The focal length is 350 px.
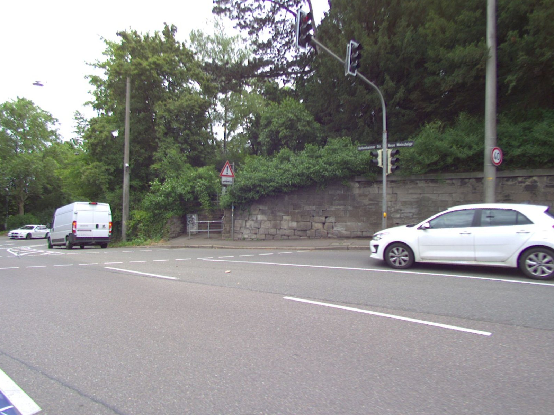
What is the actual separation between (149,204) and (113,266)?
8838mm

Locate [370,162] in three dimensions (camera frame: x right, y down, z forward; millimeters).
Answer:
(3692, -1732, 14049)

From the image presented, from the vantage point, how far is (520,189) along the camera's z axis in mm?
12207

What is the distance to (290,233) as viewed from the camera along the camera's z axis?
14856mm

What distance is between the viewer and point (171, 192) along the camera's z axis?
1846cm

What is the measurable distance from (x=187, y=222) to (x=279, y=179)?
767 cm

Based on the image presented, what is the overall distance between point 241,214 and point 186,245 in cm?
301

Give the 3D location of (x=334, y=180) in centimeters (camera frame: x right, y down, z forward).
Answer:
(236, -108, 1456)

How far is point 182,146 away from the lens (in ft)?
72.2

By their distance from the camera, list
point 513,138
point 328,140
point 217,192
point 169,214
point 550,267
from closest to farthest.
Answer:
1. point 550,267
2. point 513,138
3. point 328,140
4. point 169,214
5. point 217,192

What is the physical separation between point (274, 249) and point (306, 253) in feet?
5.31

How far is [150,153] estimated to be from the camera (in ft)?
79.6

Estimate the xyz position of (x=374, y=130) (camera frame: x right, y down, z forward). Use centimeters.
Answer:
(460, -355, 1685)

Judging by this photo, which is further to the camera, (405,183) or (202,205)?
(202,205)

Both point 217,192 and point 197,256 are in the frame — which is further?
point 217,192

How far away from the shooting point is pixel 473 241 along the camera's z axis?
7.53 metres

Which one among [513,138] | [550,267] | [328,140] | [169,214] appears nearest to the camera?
[550,267]

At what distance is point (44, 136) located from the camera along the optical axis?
151 ft

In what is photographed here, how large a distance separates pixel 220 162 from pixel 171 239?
1595 centimetres

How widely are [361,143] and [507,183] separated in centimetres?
599

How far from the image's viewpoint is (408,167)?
13702 mm

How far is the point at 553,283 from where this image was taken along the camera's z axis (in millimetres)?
6825

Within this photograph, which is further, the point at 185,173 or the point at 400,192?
the point at 185,173
